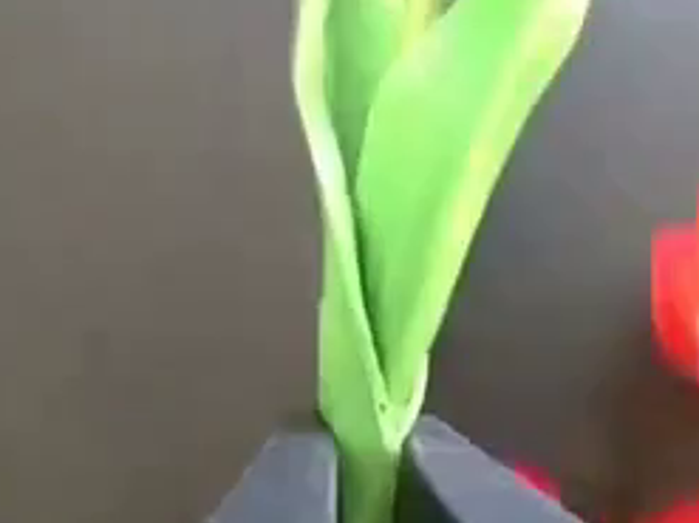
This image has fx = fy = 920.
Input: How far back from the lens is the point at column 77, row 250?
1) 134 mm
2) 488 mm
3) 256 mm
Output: 1)
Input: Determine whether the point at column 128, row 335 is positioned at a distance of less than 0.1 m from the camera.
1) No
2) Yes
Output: 1)
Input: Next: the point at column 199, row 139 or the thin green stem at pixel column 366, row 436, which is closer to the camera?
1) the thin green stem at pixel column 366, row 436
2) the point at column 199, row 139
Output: 1)
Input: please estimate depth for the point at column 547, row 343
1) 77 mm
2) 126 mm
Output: 2)
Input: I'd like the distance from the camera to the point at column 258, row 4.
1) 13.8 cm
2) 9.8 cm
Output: 1)
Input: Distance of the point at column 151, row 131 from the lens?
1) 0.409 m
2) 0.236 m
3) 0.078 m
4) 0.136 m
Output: 4)
